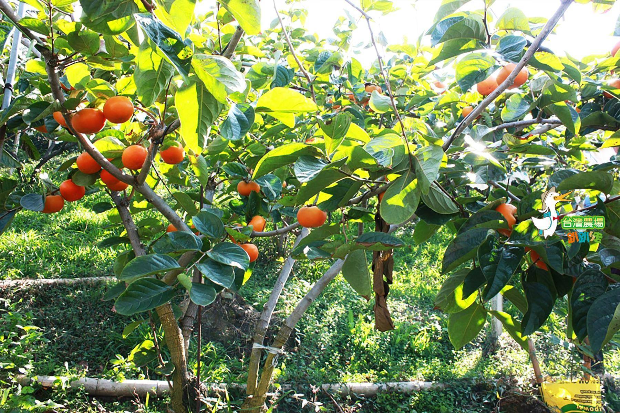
Please report the distance between the lens and the bamboo stake near <218, 388>.
a. 25.2 ft
b. 5.5 ft
c. 11.7 ft
-> c
Camera-to-green leaf near <196, 113> range?
a. 4.4 ft
b. 8.3 ft
-> a
what is distance of the tree branch near <268, 316> to the camera
a. 3.6 ft
b. 5.2 ft
c. 7.6 ft
d. 11.0 ft
-> d
For this image, is the camera closer to point <568, 234> or not, when compared with point <91, 346>?
a. Yes
b. No
-> a
Point <79, 345> closer than point <147, 84>?
a. No
b. Yes
-> a
